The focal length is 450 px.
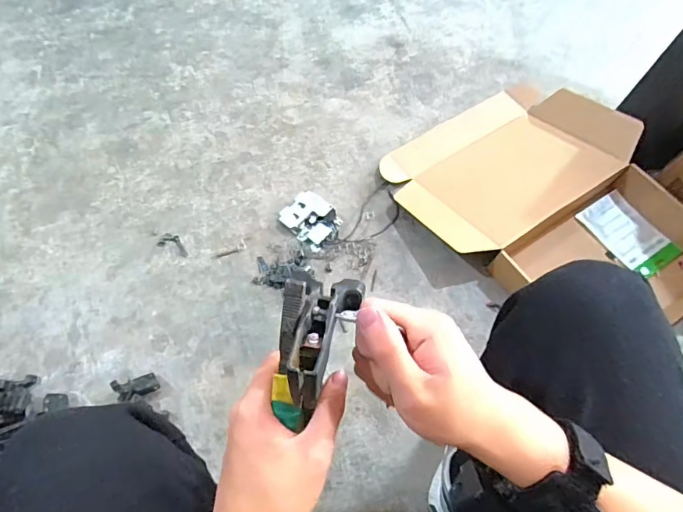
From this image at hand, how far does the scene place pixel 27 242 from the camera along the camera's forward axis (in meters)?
0.92

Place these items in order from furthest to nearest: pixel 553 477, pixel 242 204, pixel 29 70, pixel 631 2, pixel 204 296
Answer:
pixel 631 2, pixel 29 70, pixel 242 204, pixel 204 296, pixel 553 477

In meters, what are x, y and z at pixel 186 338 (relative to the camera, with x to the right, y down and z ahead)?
(-0.304, 0.161, 0.848)

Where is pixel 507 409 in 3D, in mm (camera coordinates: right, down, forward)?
(103, 96, 288)

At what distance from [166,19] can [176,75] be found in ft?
0.69

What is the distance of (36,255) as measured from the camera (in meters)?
0.90

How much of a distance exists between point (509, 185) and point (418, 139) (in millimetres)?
235

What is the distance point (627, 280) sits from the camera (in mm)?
375

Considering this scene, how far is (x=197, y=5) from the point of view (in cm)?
122.9

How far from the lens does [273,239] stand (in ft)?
3.06

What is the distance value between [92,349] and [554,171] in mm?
1045

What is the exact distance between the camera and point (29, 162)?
1.00 metres

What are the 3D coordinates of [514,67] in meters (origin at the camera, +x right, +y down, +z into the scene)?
(0.445, -0.488, 1.189)

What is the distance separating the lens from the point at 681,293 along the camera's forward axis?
969mm

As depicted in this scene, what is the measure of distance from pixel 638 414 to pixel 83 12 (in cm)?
151.0

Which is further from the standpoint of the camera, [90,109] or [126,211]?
[90,109]

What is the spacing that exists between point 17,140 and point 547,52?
136.2 centimetres

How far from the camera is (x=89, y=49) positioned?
3.775ft

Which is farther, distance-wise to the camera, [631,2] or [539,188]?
[631,2]

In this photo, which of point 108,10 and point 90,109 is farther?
point 108,10

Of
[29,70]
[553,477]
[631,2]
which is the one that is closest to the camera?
[553,477]

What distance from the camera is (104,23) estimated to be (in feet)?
3.91

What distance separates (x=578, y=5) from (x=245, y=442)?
148.2 centimetres
